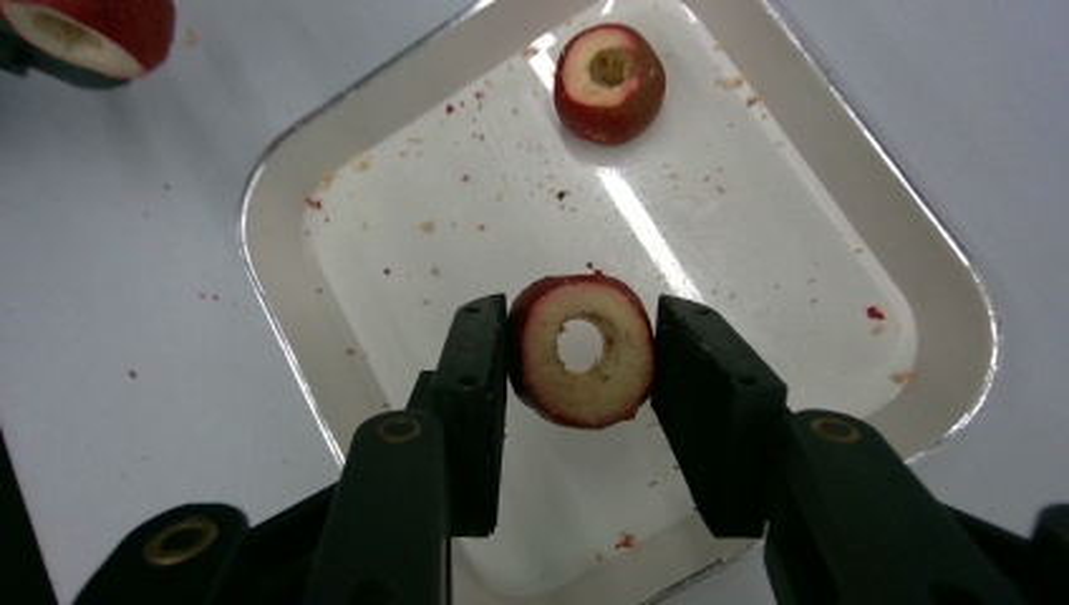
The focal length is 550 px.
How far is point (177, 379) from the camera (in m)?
0.169
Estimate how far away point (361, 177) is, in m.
0.164
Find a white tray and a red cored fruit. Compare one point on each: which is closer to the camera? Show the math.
White tray: pixel (429, 197), depth: about 15.9 cm
Red cored fruit: pixel (591, 397), depth: about 8.4 cm
Compare the depths: 8.4 < 15.9
Closer: red cored fruit
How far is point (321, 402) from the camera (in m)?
0.148
